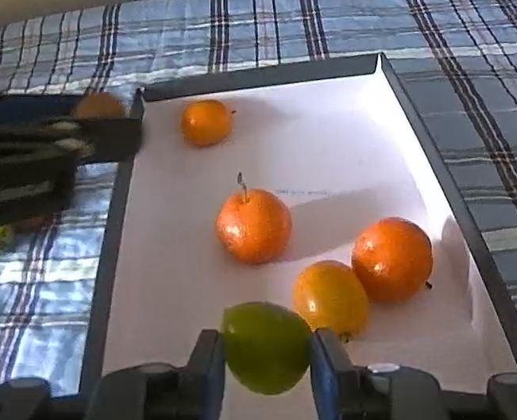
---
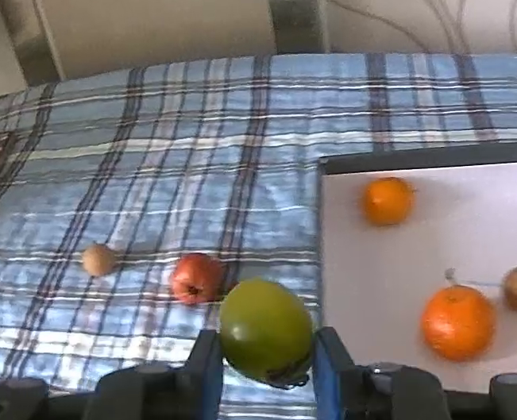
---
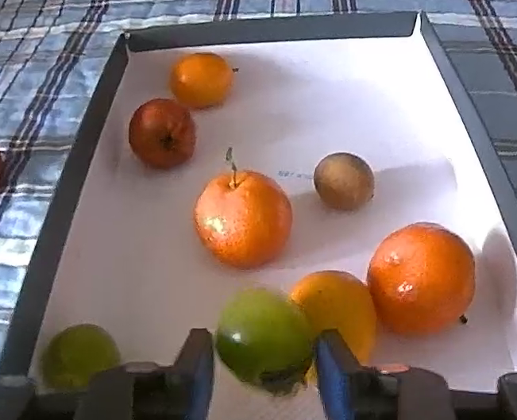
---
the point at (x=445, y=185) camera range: 27 centimetres
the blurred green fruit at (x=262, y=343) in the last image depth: 14 centimetres
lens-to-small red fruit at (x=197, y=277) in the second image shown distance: 36 centimetres
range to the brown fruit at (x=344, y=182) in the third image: 25 centimetres
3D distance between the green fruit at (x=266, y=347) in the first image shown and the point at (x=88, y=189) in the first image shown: 28 centimetres
